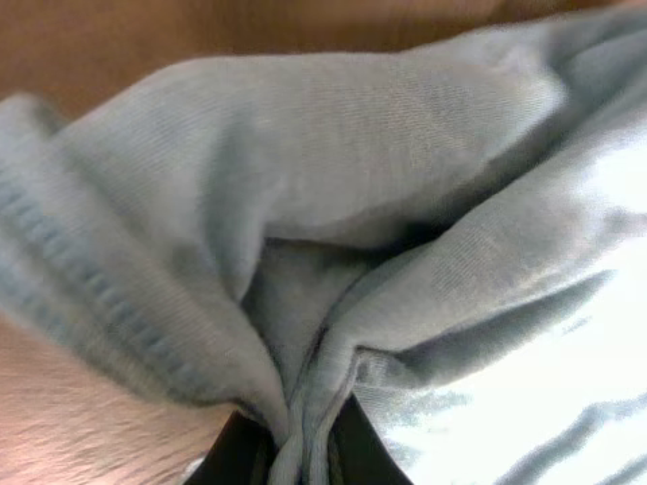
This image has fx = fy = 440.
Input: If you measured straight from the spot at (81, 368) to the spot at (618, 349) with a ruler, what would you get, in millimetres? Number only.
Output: 194
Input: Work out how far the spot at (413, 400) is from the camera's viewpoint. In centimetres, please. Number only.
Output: 13.9
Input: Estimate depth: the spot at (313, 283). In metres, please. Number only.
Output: 0.119
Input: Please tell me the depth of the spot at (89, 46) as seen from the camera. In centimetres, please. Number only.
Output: 11.7
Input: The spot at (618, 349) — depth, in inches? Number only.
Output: 6.7
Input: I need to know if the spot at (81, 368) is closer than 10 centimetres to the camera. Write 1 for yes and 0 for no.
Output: 0
